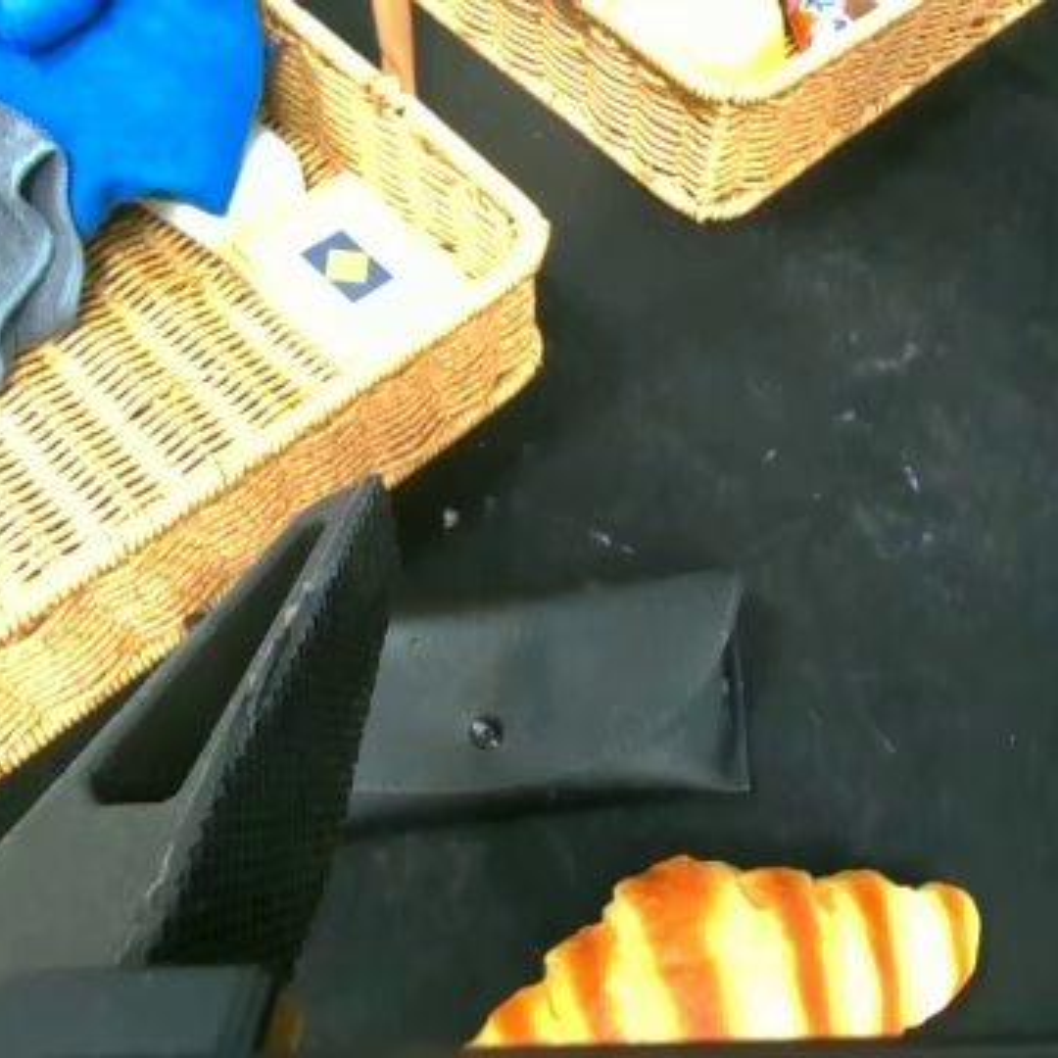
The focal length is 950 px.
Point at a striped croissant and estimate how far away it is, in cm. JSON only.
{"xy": [762, 953], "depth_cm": 24.7}
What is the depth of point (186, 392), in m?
0.347
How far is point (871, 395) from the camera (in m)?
0.393
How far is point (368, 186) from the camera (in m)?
0.381
